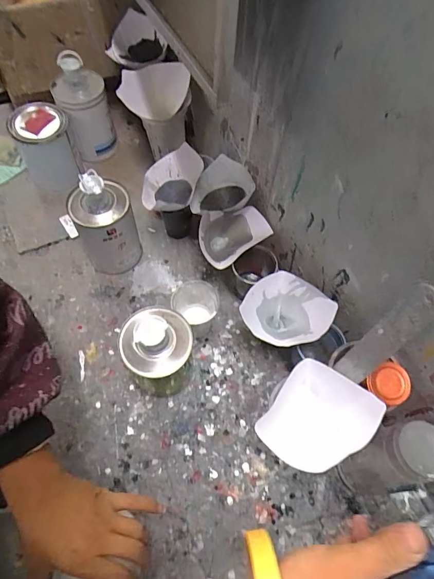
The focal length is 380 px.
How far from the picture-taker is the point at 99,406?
1.960 ft

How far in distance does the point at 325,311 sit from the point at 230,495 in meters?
0.29

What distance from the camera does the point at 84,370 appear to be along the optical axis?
2.048 ft

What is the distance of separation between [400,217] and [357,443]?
23.9 centimetres

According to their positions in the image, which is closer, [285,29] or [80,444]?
[285,29]

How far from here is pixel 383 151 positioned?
0.37 meters

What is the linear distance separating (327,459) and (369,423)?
0.06m

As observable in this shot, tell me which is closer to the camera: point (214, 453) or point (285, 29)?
point (285, 29)

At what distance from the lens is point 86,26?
2.255 ft

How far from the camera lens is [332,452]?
1.301 ft

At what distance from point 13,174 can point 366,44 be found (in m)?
0.71

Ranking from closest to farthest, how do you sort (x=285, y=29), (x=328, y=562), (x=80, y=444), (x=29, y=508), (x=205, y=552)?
1. (x=328, y=562)
2. (x=29, y=508)
3. (x=285, y=29)
4. (x=205, y=552)
5. (x=80, y=444)

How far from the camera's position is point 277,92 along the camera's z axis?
0.49m

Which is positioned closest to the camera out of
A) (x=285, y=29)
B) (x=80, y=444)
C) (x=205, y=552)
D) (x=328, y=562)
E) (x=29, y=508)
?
(x=328, y=562)

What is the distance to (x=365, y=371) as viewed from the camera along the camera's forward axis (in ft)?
1.34

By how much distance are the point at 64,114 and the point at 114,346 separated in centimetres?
44.6

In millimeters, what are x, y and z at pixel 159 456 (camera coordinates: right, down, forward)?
(-87, 251, 566)

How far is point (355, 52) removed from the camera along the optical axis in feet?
1.13

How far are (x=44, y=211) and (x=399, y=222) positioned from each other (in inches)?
25.29

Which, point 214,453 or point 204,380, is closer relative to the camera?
point 214,453

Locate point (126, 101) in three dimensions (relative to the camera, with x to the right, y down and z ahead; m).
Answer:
(-0.151, -0.313, 0.629)

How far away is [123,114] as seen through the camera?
0.82 m

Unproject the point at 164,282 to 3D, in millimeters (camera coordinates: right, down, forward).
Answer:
(-97, -14, 695)
